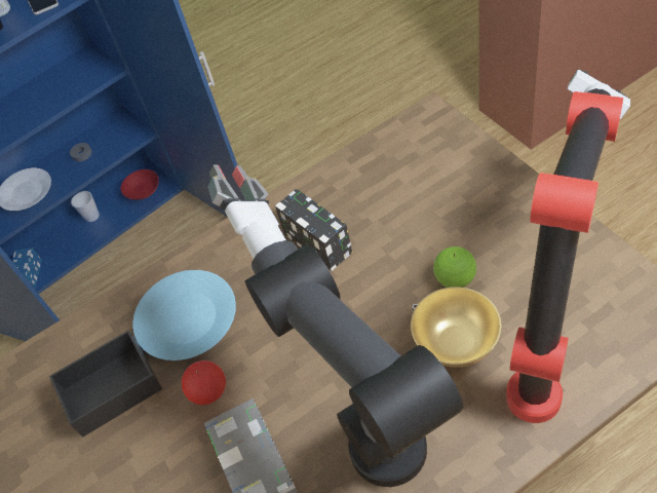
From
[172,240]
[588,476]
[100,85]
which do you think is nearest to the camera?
[588,476]

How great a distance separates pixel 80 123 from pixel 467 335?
1.796 meters

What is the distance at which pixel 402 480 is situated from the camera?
1.330 m

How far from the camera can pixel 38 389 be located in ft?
5.175

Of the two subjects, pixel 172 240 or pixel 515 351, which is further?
pixel 172 240

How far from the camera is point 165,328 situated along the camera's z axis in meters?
1.615

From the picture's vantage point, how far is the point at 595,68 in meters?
2.714

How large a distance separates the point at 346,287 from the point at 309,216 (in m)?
0.164

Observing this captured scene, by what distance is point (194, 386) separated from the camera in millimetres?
1446

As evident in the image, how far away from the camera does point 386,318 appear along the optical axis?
1.551 m

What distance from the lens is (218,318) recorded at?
160.5cm

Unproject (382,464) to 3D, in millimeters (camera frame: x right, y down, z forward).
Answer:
(92, 373, 1339)

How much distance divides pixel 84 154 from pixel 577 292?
179.8 cm

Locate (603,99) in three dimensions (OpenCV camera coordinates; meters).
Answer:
(0.446, -0.240, 1.274)

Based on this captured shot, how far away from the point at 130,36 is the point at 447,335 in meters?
1.383

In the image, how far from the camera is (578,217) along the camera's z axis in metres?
1.062

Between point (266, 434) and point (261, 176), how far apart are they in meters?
1.657

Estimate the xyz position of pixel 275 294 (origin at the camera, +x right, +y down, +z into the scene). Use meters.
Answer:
(-0.079, 0.072, 1.176)

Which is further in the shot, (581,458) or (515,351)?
(581,458)

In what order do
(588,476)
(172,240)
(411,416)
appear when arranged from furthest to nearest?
(172,240), (588,476), (411,416)

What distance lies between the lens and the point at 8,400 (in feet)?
5.163

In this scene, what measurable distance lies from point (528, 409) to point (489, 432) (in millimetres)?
81
